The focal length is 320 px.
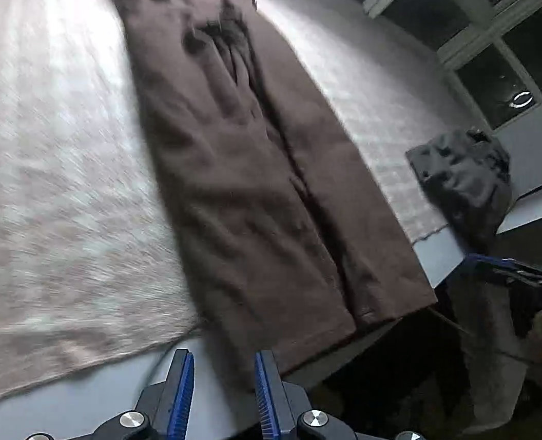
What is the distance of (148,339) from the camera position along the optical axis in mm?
173

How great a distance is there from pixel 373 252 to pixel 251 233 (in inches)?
4.52

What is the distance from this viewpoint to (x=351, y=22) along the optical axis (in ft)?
2.380

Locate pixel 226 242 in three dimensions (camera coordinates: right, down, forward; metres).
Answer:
(-0.030, 0.015, 0.211)

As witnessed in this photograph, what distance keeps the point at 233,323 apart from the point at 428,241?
0.317 metres

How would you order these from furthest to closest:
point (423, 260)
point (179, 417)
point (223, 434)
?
1. point (423, 260)
2. point (223, 434)
3. point (179, 417)

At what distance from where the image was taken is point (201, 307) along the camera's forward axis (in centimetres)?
20.0

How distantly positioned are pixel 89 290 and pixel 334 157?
246 millimetres

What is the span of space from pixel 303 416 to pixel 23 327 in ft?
0.547

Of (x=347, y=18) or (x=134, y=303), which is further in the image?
(x=347, y=18)

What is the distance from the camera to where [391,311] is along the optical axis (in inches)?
9.50

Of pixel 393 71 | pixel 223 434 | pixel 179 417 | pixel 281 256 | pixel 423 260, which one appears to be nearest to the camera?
pixel 179 417

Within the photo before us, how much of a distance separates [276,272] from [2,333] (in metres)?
0.187

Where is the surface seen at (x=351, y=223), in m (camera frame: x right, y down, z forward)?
(0.071, 0.002, 0.275)

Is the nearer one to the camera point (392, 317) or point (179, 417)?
point (179, 417)

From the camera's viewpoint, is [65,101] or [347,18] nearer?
[65,101]

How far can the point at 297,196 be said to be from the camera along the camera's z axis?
259 millimetres

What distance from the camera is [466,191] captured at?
417mm

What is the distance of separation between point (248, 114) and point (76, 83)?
15.8 centimetres

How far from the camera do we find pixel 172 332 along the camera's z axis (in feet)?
0.601

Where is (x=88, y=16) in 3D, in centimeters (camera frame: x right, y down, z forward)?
(-20.1, -25.9, 27.4)

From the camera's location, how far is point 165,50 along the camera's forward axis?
26.2 centimetres

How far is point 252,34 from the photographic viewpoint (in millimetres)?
342
